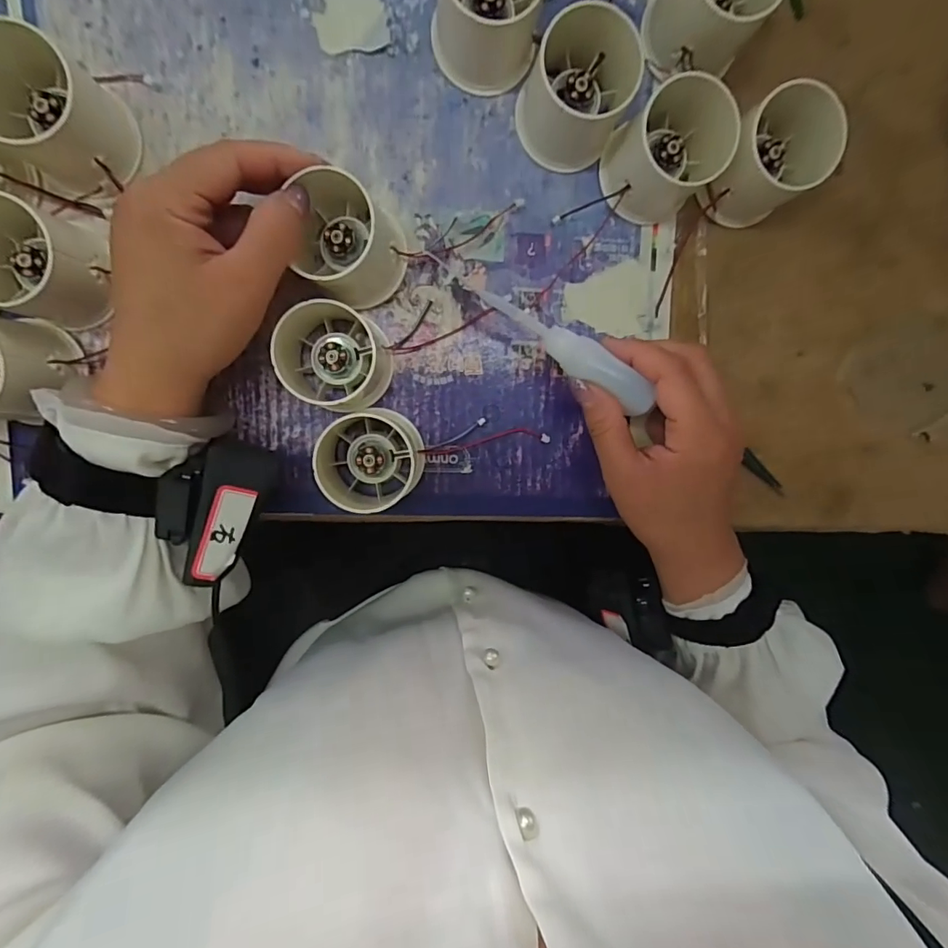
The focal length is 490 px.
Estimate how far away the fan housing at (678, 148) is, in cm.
26.6
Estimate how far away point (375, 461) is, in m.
0.252
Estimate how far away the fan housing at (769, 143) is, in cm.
27.2
